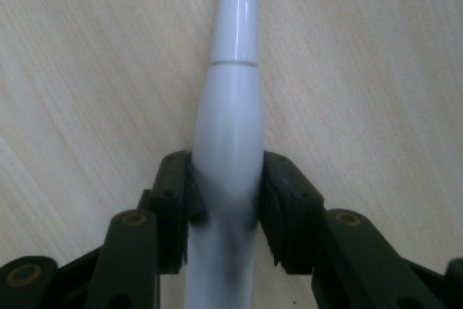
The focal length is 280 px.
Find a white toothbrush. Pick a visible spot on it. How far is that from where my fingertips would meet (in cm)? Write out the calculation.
Where the fingertips would meet: pixel (219, 170), depth ≈ 11.2 cm
White toothbrush: pixel (228, 116), depth ≈ 7.9 cm
Forward = object depth − fingertip depth = 7.9 − 11.2 = -3.3 cm
Right of the fingertips ≈ 0.0 cm
Down from the fingertips ≈ -1.7 cm
Straight-line distance = √(forward² + right² + down²) = √((-3.3)² + 0.0² + (-1.7)²) = 3.7 cm
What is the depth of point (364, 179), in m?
0.111
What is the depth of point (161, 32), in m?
0.102
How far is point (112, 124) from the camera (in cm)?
11.0
